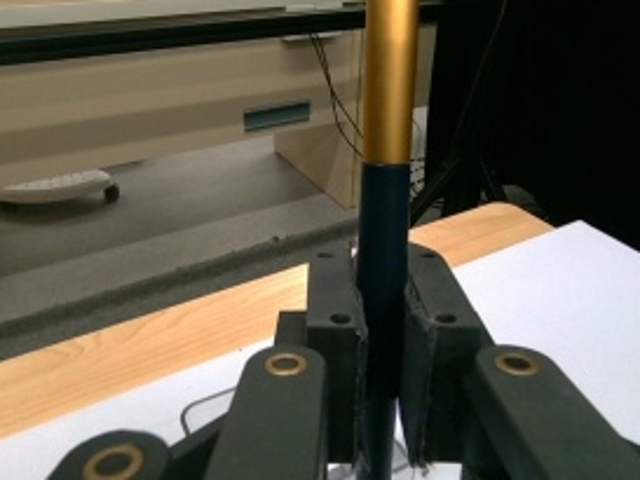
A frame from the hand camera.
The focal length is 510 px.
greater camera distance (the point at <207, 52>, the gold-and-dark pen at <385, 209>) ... The point at <207, 52>.
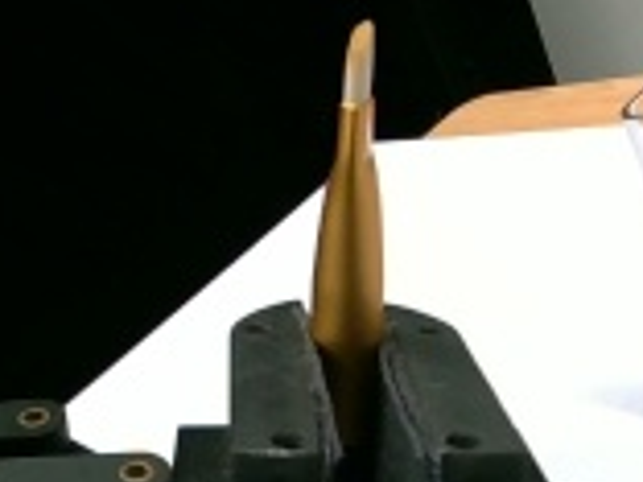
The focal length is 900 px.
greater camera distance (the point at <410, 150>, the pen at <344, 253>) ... The point at <410, 150>.
